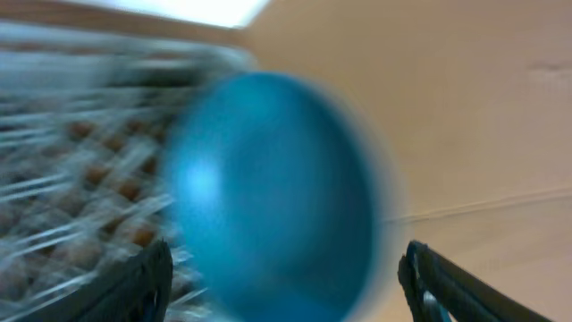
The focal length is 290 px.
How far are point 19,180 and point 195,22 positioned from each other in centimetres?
33.3

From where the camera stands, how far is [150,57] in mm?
317

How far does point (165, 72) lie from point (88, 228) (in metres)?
0.194

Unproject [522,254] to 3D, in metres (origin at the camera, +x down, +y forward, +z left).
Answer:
(0.101, 0.305, -0.254)

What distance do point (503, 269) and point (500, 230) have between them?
45 mm

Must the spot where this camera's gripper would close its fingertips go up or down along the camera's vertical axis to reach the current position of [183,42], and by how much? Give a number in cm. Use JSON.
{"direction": "up", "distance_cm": 16.5}

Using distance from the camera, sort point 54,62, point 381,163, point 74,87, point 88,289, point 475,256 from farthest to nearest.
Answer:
point 381,163 → point 475,256 → point 74,87 → point 54,62 → point 88,289

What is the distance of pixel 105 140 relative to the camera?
0.320 metres

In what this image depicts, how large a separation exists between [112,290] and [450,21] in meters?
0.380

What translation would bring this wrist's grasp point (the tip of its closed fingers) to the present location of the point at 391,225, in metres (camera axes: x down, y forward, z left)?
(0.059, 0.314, -0.154)

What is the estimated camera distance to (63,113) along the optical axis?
0.300 m

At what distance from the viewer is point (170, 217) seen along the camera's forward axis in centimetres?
33.7

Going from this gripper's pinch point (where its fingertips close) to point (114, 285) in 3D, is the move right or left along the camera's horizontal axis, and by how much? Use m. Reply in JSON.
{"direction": "left", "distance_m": 0.041}

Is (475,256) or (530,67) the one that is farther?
(475,256)

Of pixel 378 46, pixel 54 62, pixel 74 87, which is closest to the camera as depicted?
pixel 54 62

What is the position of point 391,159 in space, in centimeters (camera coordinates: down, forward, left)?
(0.0, 39.3, -14.6)

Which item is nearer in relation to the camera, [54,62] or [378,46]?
[54,62]

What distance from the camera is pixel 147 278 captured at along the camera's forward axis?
80 mm

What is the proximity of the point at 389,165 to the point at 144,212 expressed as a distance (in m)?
0.314

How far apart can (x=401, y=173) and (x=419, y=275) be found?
333 millimetres

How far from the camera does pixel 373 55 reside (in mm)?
386

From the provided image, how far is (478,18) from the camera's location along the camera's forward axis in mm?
297

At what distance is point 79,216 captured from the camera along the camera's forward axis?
283 mm

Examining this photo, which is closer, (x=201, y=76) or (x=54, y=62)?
(x=54, y=62)

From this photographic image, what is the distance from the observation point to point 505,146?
299mm

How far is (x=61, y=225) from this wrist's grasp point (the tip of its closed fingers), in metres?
0.275

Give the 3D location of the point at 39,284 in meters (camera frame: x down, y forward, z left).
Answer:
(0.109, 0.250, 0.212)
